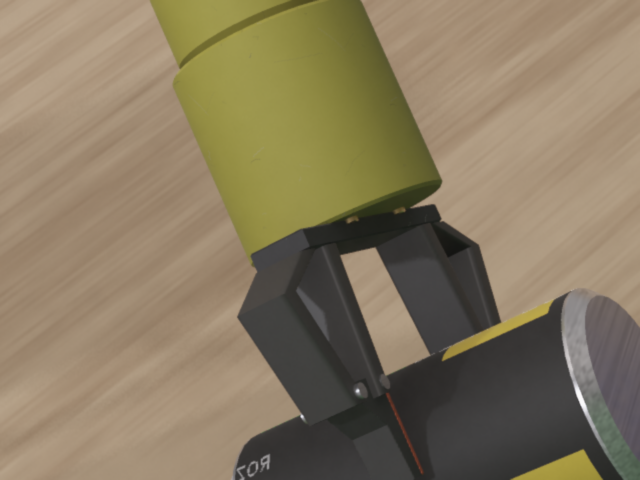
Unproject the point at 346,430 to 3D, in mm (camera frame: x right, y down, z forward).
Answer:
(7, 52, 529)

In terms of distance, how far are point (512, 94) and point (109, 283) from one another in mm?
181

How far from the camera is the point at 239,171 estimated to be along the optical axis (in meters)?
0.556

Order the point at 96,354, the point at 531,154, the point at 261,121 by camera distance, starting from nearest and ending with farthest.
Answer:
the point at 261,121, the point at 96,354, the point at 531,154

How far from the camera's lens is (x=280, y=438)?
22.51 inches

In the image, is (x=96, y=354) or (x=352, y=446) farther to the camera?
(x=96, y=354)

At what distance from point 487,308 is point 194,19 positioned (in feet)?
0.446

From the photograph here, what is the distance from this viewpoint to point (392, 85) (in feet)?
1.854

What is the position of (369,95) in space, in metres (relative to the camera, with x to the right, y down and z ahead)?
(0.014, -0.041, 0.554)

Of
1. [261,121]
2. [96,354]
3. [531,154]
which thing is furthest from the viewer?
[531,154]

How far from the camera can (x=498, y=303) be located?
0.719 metres

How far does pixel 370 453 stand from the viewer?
53.2cm

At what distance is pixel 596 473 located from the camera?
51.6 centimetres

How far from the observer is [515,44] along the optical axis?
79.4 cm

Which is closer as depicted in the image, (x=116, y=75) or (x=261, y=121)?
(x=261, y=121)

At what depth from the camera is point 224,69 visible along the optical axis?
55.3 centimetres

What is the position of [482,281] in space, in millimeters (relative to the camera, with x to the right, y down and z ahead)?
(52, 13, 621)

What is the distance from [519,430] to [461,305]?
0.083 m

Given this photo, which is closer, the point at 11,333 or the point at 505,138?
the point at 11,333

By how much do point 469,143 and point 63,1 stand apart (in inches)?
7.15

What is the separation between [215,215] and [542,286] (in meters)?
0.127

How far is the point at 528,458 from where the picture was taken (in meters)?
0.521

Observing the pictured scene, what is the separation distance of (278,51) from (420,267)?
91 millimetres
